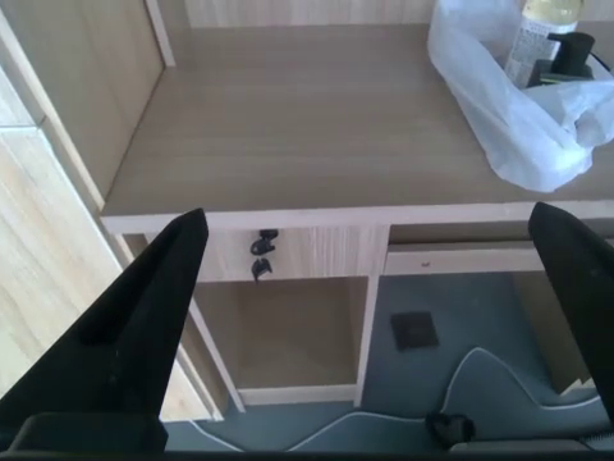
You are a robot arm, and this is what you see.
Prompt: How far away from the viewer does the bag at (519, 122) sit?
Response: 44 cm.

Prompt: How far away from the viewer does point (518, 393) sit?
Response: 100 cm.

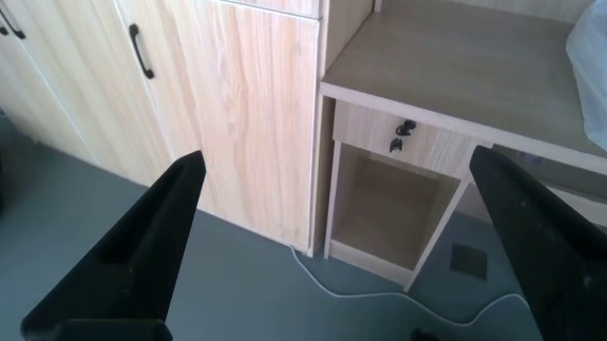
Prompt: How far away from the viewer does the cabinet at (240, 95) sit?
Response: 74 cm.

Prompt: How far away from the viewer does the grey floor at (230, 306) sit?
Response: 107 cm.

